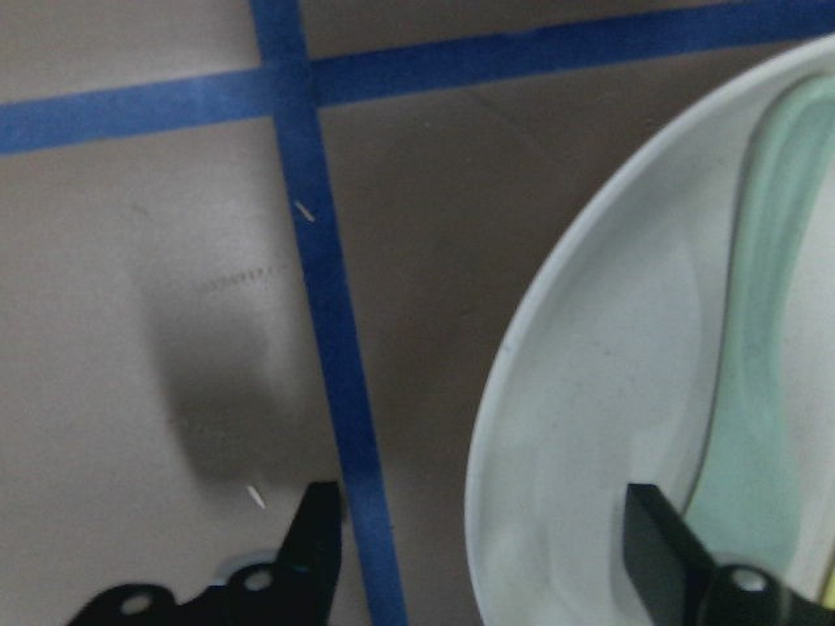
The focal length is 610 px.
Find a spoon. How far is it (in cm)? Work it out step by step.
Pixel: (763, 391)
Edge pixels: (738, 553), (796, 86)
Span in pixels = sqrt((796 - 738)^2 + (553 - 86)^2) = 471 px
True span: about 14.2 cm
Distance = focal length * true span / span in pixels = 610 * 14.2 / 471 = 18.4 cm
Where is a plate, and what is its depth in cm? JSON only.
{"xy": [587, 432], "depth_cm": 17.6}
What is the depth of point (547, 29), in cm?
14.6
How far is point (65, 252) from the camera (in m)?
0.144
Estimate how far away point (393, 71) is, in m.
0.144
